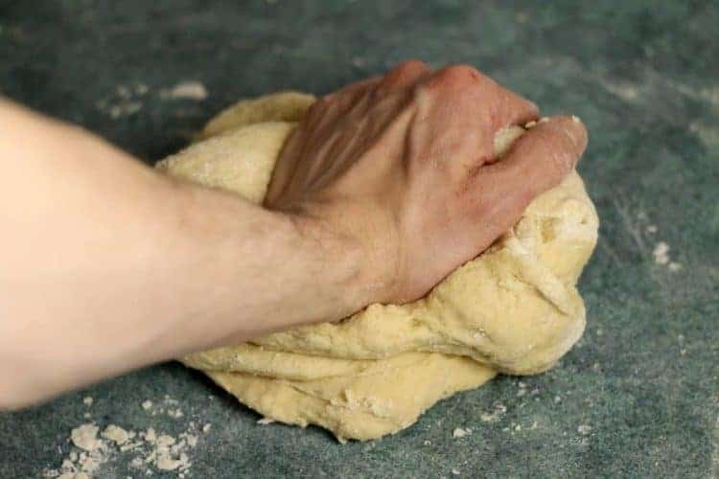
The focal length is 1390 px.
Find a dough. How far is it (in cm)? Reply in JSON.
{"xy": [404, 337], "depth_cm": 67.1}
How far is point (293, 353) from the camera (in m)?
0.69
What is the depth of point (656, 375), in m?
0.73
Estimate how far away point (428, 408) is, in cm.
71.5
